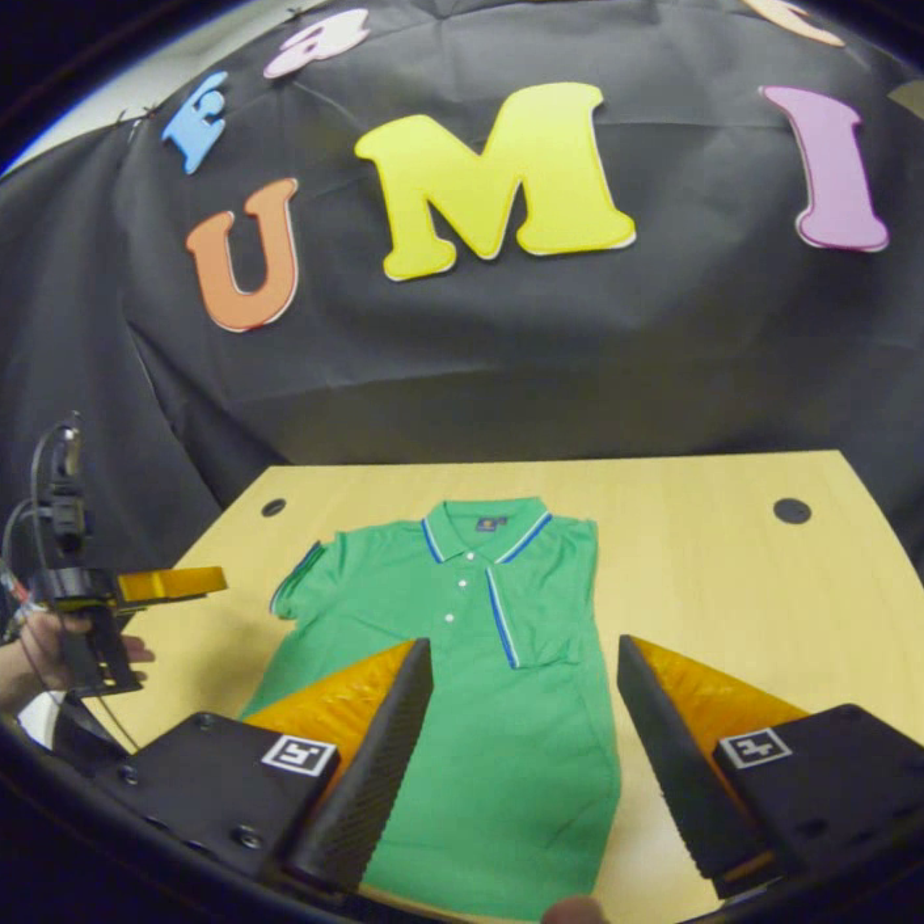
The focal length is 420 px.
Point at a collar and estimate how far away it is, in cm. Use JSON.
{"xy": [523, 509], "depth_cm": 57.3}
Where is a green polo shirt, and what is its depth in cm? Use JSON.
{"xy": [465, 578], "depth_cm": 48.3}
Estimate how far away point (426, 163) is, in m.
0.418
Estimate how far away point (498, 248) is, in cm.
47.8
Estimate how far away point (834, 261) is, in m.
0.354
